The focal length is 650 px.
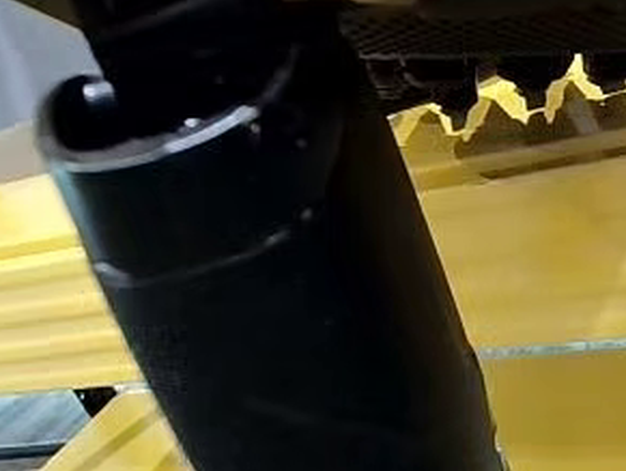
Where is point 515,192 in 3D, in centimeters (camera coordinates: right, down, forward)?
(3.9, -0.8, 12.2)

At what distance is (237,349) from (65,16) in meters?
0.032

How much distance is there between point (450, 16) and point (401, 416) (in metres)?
0.039

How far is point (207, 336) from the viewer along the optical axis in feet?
0.202

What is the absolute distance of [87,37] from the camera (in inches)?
2.43

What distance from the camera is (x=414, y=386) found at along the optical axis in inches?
2.57

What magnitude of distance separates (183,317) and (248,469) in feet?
0.058

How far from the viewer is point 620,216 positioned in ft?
0.389

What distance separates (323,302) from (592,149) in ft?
0.255

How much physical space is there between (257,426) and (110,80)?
0.112ft

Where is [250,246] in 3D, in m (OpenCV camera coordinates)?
(-0.005, 0.001, 0.058)

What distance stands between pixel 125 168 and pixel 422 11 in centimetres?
2.9

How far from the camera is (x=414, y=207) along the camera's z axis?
0.223 ft

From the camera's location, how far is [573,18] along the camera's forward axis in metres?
0.062

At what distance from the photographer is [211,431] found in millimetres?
66

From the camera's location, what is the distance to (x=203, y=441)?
0.067 metres

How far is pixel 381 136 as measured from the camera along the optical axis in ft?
0.211

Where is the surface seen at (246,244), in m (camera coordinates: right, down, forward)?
(-0.005, 0.001, 0.058)
